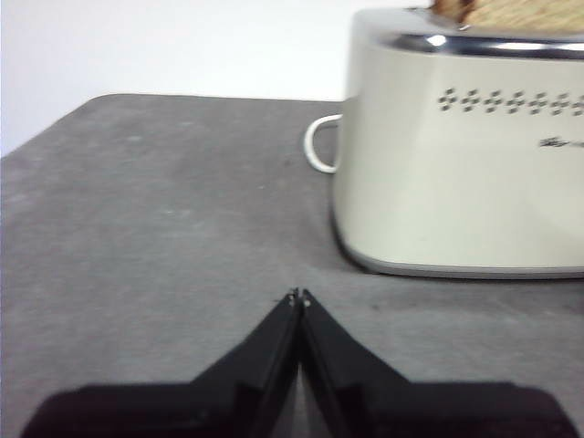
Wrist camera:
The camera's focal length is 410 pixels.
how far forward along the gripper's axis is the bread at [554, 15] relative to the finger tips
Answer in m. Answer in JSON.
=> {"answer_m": 0.177}
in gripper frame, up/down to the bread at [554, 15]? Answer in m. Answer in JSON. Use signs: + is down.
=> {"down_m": -0.101}
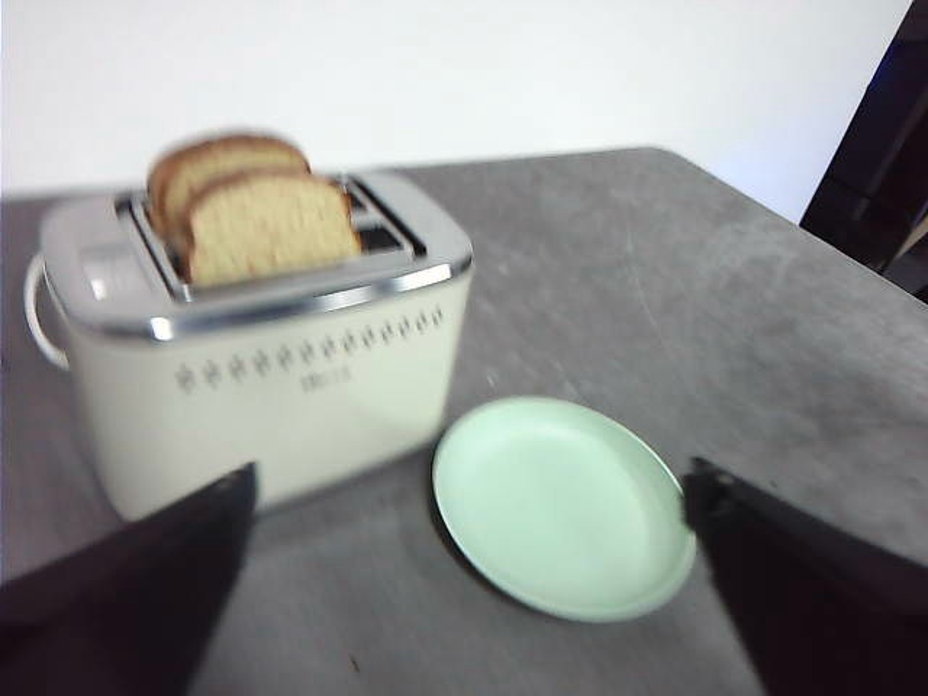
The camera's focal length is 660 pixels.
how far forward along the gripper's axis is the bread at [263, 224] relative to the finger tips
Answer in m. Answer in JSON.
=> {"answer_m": 0.270}
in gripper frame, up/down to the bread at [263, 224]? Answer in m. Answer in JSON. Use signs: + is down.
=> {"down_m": -0.005}
